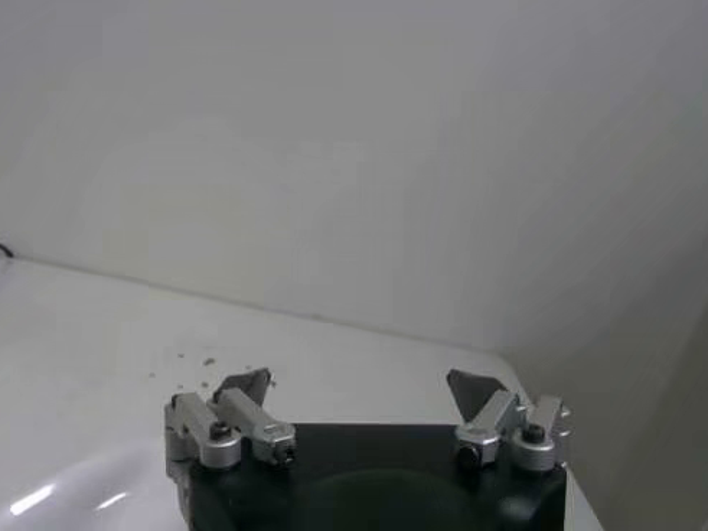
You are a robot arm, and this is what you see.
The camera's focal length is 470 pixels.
Going by depth from the camera, is the spot at pixel (23, 332) the nearer one relative to the spot at pixel (0, 194)?
Yes.
how far away is the spot at pixel (499, 124) from the camera in this shot
No need to be exact. Write numbers in words.
Fifty-three centimetres.
quick q: the spot at pixel (139, 181) under 24 centimetres from the cam?
No.
Range to the spot at pixel (609, 383)? No need to be exact. Write numbers in words.
Sixty-two centimetres.
I need the depth offset of the spot at pixel (266, 269) relative to the spot at pixel (427, 384), please. No need to be exact. Write numbers in words.
Nine centimetres.
